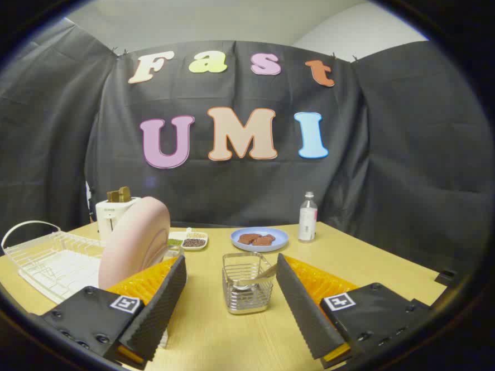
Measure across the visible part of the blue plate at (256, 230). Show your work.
Actual size ~ 20.4 cm
Opposite edges: (231, 239), (288, 239)
Size in pixels = 288 - 231 = 57 px
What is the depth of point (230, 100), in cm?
91.7
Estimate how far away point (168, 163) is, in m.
0.923
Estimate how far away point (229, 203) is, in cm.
97.4
